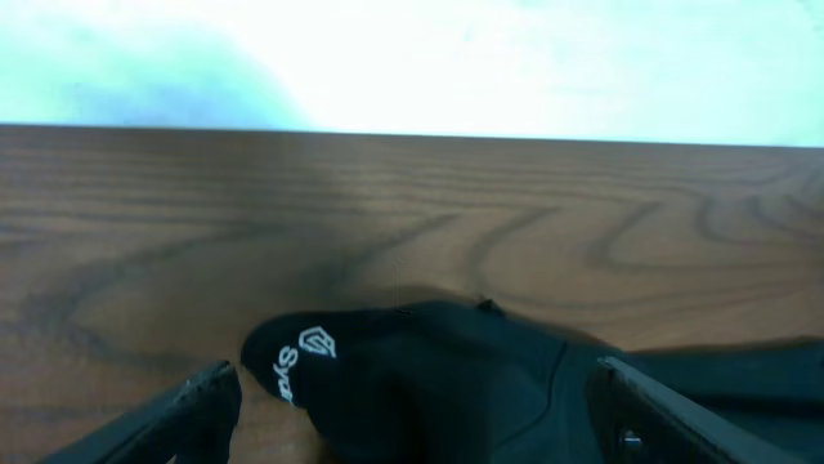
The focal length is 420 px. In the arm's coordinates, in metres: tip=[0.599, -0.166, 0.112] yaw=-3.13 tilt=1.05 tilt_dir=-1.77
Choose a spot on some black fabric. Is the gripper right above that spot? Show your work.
Black fabric: at (444, 384)
Going straight down, the gripper lands at: (326, 430)
Error right in the image ~ 0.048 m
Error up in the image ~ 0.020 m
Image right, in the arm's axes = (cos(yaw), sin(yaw)) = (cos(-3.13), sin(-3.13)) = (-1.000, -0.012)
Image up, in the arm's axes = (-sin(yaw), cos(yaw)) = (0.012, -1.000)
Move = error right * image right + error up * image up = 0.048 * (-1.000, -0.012) + 0.020 * (0.012, -1.000) = (-0.048, -0.021) m
Target = tip + move = (0.599, -0.166) + (-0.048, -0.021) = (0.551, -0.187) m
Length of the move = sqrt((-0.048)**2 + (-0.021)**2) = 0.052 m
Lined up (within 0.02 m)? 0.052 >= 0.02, so no
